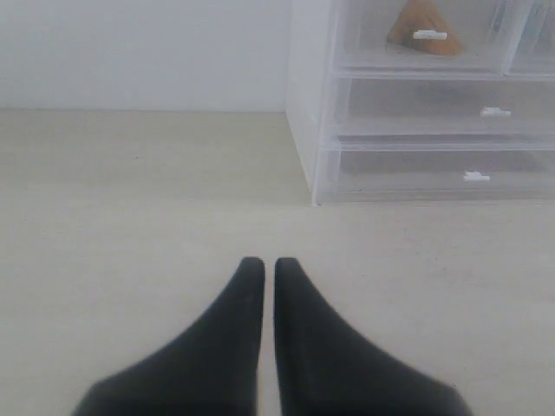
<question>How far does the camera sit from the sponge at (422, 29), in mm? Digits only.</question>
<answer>396</answer>
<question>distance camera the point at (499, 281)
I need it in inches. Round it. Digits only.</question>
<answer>15</answer>
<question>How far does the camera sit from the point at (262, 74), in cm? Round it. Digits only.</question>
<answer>64</answer>
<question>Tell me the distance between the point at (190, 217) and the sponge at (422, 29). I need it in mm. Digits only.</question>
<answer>291</answer>
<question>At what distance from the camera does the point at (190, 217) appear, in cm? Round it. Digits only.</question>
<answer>45</answer>
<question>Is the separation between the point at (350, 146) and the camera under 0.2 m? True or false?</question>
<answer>false</answer>
